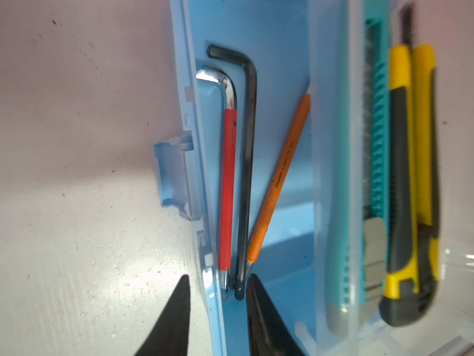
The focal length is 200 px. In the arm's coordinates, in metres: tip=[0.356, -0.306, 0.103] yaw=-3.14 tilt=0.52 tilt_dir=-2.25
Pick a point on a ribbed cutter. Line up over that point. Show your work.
Ribbed cutter: at (376, 123)
Going straight down, the gripper lands at: (203, 270)
Gap right in the image ≈ 0.075 m
Gap up in the image ≈ 0.074 m
Image right, in the arm's axes = (cos(yaw), sin(yaw)) = (cos(-3.14), sin(-3.14)) = (-1.000, -0.002)
Image up, in the arm's axes = (-sin(yaw), cos(yaw)) = (0.002, -1.000)
Move = gap right * image right + gap up * image up = 0.075 * (-1.000, -0.002) + 0.074 * (0.002, -1.000) = (-0.075, -0.074) m
Goal = tip + move = (0.356, -0.306) + (-0.075, -0.074) = (0.281, -0.380) m
Distance to move = sqrt((-0.075)^2 + (-0.074)^2) = 0.105 m
Already lined up (within 0.02 m)? 0.105 >= 0.02, so no
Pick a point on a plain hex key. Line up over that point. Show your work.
Plain hex key: at (248, 169)
Going straight down, the gripper lands at: (203, 270)
Gap right in the image ≈ 0.059 m
Gap up in the image ≈ 0.050 m
Image right, in the arm's axes = (cos(yaw), sin(yaw)) = (cos(-3.14), sin(-3.14)) = (-1.000, -0.002)
Image up, in the arm's axes = (-sin(yaw), cos(yaw)) = (0.002, -1.000)
Move = gap right * image right + gap up * image up = 0.059 * (-1.000, -0.002) + 0.050 * (0.002, -1.000) = (-0.059, -0.050) m
Goal = tip + move = (0.356, -0.306) + (-0.059, -0.050) = (0.297, -0.356) m
Distance to move = sqrt((-0.059)^2 + (-0.050)^2) = 0.077 m
Already lined up (within 0.02 m)? 0.077 >= 0.02, so no
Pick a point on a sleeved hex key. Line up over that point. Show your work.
Sleeved hex key: at (227, 184)
Going straight down, the gripper lands at: (203, 270)
Gap right in the image ≈ 0.039 m
Gap up in the image ≈ 0.038 m
Image right, in the arm's axes = (cos(yaw), sin(yaw)) = (cos(-3.14), sin(-3.14)) = (-1.000, -0.002)
Image up, in the arm's axes = (-sin(yaw), cos(yaw)) = (0.002, -1.000)
Move = gap right * image right + gap up * image up = 0.039 * (-1.000, -0.002) + 0.038 * (0.002, -1.000) = (-0.039, -0.038) m
Goal = tip + move = (0.356, -0.306) + (-0.039, -0.038) = (0.317, -0.344) m
Distance to move = sqrt((-0.039)^2 + (-0.038)^2) = 0.054 m
Already lined up (within 0.02 m)? 0.054 >= 0.02, so no
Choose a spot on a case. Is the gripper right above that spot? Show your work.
Case: at (269, 46)
Going straight down, the gripper lands at: (203, 270)
Gap right in the image ≈ 0.077 m
Gap up in the image ≈ 0.152 m
Image right, in the arm's axes = (cos(yaw), sin(yaw)) = (cos(-3.14), sin(-3.14)) = (-1.000, -0.002)
Image up, in the arm's axes = (-sin(yaw), cos(yaw)) = (0.002, -1.000)
Move = gap right * image right + gap up * image up = 0.077 * (-1.000, -0.002) + 0.152 * (0.002, -1.000) = (-0.077, -0.152) m
Goal = tip + move = (0.356, -0.306) + (-0.077, -0.152) = (0.279, -0.458) m
Distance to move = sqrt((-0.077)^2 + (-0.152)^2) = 0.170 m
Lined up (within 0.02 m)? 0.170 >= 0.02, so no
